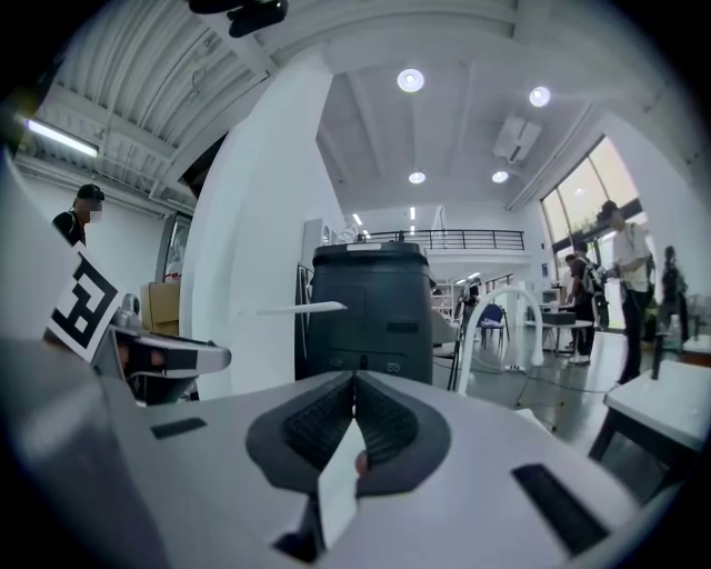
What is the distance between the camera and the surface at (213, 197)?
35cm
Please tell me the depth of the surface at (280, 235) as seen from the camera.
46cm
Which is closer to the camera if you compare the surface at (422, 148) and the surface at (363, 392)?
the surface at (363, 392)
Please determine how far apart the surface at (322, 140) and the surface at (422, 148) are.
289cm
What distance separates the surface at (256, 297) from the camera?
38cm
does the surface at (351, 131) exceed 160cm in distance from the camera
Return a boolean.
true
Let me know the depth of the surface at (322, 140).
390cm
